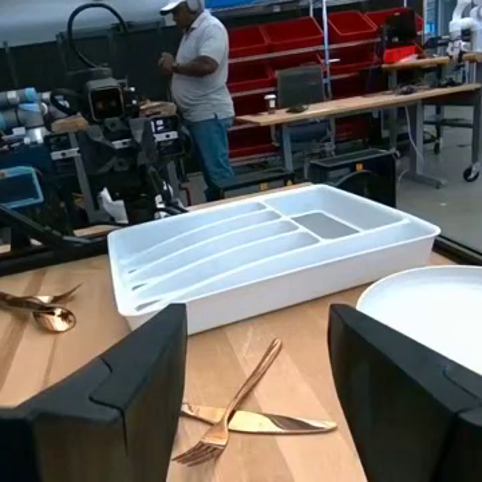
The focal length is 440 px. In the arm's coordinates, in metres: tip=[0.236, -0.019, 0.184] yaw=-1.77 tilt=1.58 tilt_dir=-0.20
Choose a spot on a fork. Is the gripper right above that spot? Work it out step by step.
Fork: at (212, 442)
Where the gripper would land: below the image
Error right in the image ≈ -0.053 m
Error up in the image ≈ 0.163 m
Image right, in the arm's axes = (cos(yaw), sin(yaw)) = (cos(-1.77), sin(-1.77)) = (-0.198, -0.980)
Image up, in the arm's axes = (-sin(yaw), cos(yaw)) = (0.980, -0.198)
Move = error right × image right + error up × image up = -0.053 × (-0.198, -0.980) + 0.163 × (0.980, -0.198) = (0.170, 0.020) m
Target = tip + move = (0.236, -0.019) + (0.170, 0.020) = (0.406, 0.001) m
Length of the move = √(0.170² + 0.020²) = 0.171 m
Lined up (within 0.02 m)? 0.171 ≥ 0.02, so no
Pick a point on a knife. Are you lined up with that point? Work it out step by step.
Knife: at (248, 422)
Where the gripper would land: below the image
Error right in the image ≈ -0.025 m
Error up in the image ≈ 0.179 m
Image right, in the arm's axes = (cos(yaw), sin(yaw)) = (cos(-1.77), sin(-1.77)) = (-0.198, -0.980)
Image up, in the arm's axes = (-sin(yaw), cos(yaw)) = (0.980, -0.198)
Move = error right × image right + error up × image up = -0.025 × (-0.198, -0.980) + 0.179 × (0.980, -0.198) = (0.180, -0.011) m
Target = tip + move = (0.236, -0.019) + (0.180, -0.011) = (0.416, -0.030) m
Length of the move = √(0.180² + (-0.011)²) = 0.180 m
Lined up (within 0.02 m)? 0.180 ≥ 0.02, so no
